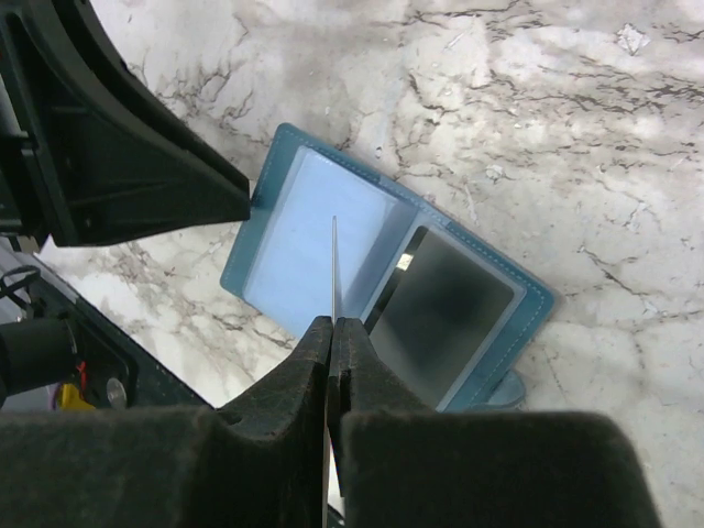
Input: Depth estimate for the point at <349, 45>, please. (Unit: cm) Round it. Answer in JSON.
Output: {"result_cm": 24}
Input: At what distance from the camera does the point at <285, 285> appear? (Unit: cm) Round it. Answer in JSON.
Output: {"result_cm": 26}
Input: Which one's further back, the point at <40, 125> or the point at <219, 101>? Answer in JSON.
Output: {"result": "point at <219, 101>"}
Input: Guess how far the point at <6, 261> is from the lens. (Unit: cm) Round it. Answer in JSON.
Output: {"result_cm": 54}
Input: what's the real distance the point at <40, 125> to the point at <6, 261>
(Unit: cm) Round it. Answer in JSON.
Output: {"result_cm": 45}
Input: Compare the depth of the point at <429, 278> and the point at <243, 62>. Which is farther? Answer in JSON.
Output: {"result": "point at <243, 62>"}
